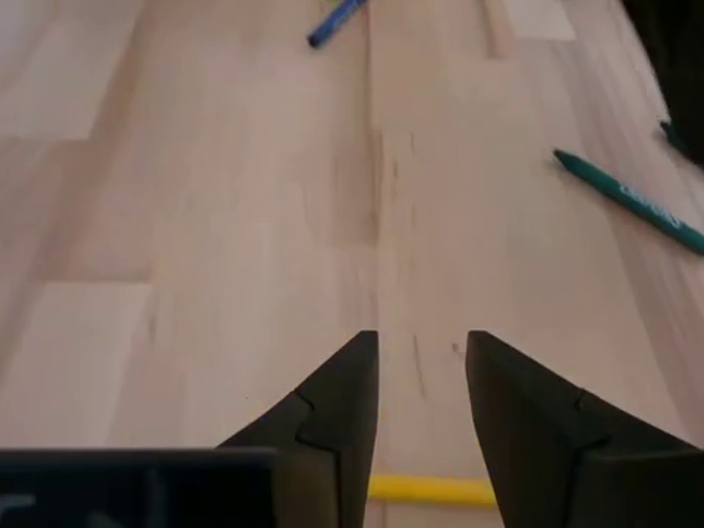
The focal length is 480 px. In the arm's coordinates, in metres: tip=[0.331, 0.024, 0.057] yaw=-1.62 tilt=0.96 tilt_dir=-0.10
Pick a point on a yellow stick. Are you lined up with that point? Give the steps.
Yellow stick: pixel (404, 489)
Spot straight below the gripper: (401, 433)
Offset right in the picture ≈ 0.001 m
Offset up in the picture ≈ -0.019 m
Picture right, in the arm's axes = (cos(yaw), sin(yaw)) = (cos(-1.62), sin(-1.62)) = (-0.049, -0.999)
Picture up, in the arm's axes = (-sin(yaw), cos(yaw)) = (0.999, -0.049)
Move = offset right · picture right + offset up · picture up = 0.001 · (-0.049, -0.999) + (-0.019) · (0.999, -0.049) = (-0.019, 0.000) m
New position = tip + move = (0.331, 0.024) + (-0.019, 0.000) = (0.312, 0.024) m
Length of the move = √((-0.019)² + 0.000²) = 0.019 m
Lined up (within 0.02 m)? 0.019 < 0.02, so yes
